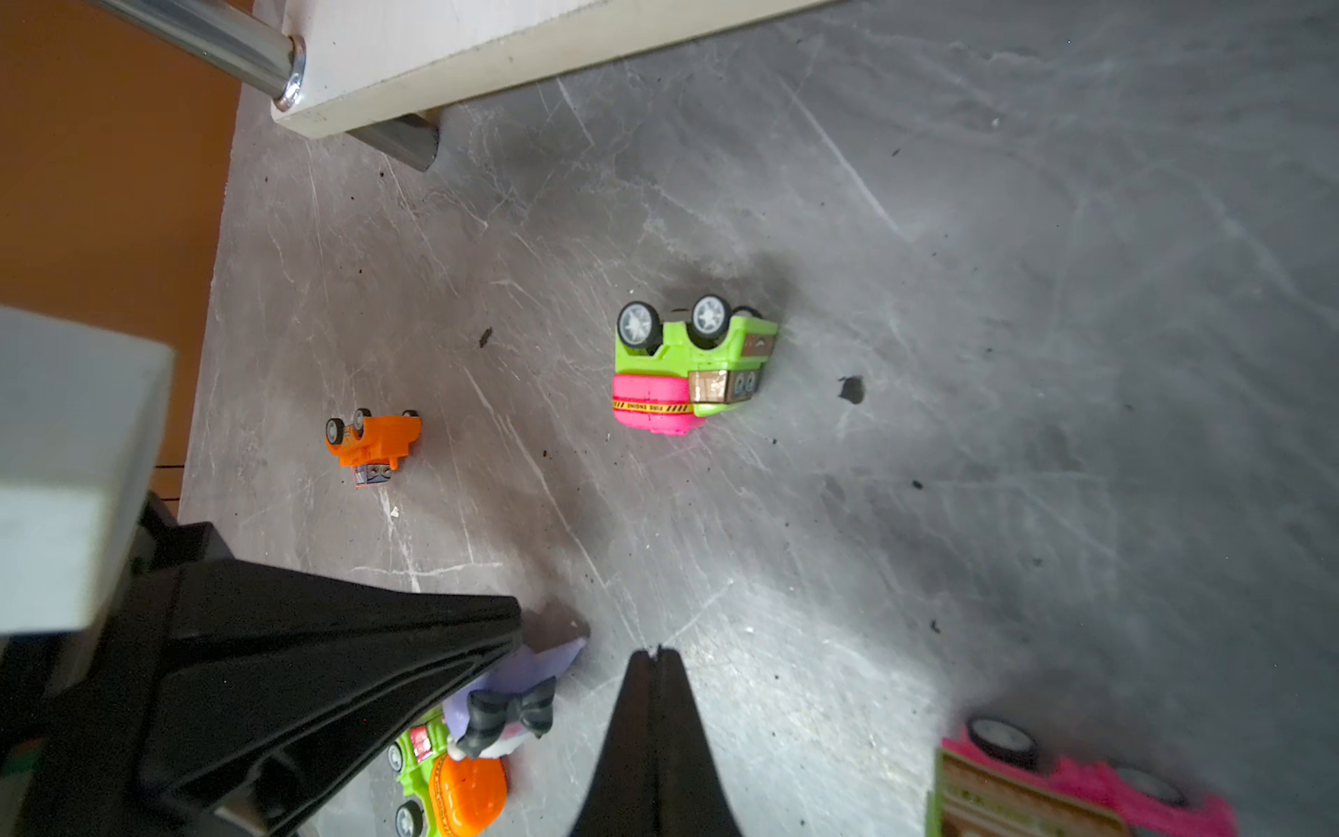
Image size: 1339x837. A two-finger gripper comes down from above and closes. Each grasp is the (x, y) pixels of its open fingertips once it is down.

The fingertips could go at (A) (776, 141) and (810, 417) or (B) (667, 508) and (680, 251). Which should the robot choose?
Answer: B

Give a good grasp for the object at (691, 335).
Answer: [[703, 472], [704, 284]]

